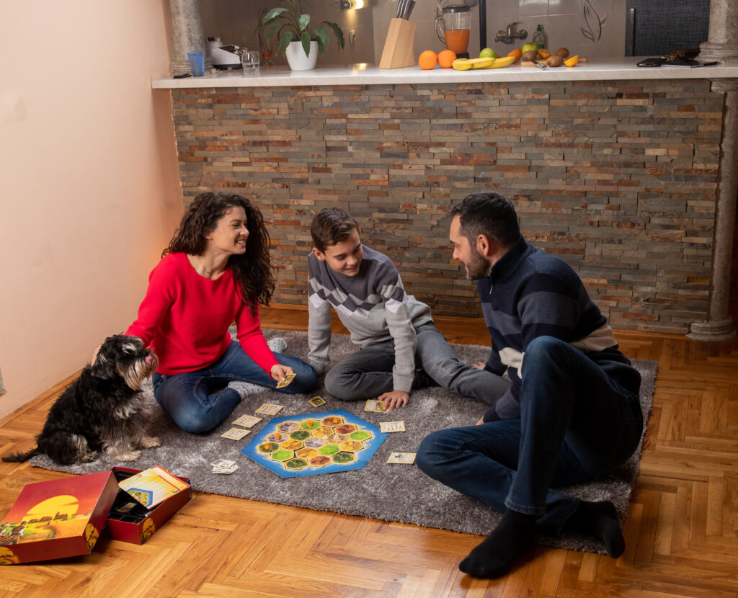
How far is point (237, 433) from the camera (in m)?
2.961
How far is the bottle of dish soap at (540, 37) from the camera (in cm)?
449.2
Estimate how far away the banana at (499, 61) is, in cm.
389.6
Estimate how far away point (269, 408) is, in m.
3.152
